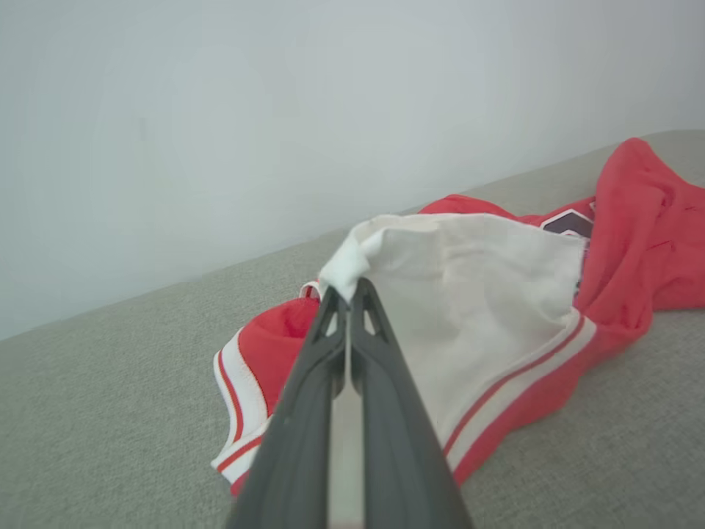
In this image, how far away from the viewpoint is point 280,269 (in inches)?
12.95

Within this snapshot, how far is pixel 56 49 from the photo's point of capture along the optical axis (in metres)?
0.359

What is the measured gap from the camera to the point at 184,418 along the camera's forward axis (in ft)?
0.661

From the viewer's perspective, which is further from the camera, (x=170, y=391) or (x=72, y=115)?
(x=72, y=115)

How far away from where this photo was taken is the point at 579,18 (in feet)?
1.747

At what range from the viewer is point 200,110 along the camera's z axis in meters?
0.428

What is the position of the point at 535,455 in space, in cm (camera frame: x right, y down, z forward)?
(8.4, 8.7, 15.8)

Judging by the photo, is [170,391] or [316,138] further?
[316,138]

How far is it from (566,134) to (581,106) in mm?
47

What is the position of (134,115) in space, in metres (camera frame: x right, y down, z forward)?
(-0.252, -0.173, 0.408)

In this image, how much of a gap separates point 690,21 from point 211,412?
917mm

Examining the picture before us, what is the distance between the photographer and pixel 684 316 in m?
0.206

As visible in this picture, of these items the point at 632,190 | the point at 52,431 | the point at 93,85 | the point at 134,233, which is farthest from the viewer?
the point at 134,233

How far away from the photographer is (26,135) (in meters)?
0.380

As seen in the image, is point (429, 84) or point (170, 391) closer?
point (170, 391)

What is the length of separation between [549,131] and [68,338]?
2.347ft

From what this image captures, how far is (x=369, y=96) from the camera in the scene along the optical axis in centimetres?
48.7

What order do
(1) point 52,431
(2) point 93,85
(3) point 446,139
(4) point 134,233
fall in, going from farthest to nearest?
(3) point 446,139, (4) point 134,233, (2) point 93,85, (1) point 52,431

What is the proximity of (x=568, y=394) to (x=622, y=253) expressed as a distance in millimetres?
90

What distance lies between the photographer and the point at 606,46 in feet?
1.861

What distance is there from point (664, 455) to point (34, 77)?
592 millimetres

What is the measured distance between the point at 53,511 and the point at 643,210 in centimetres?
37.9

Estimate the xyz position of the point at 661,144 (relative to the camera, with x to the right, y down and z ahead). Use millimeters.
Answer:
(386, -151, 446)
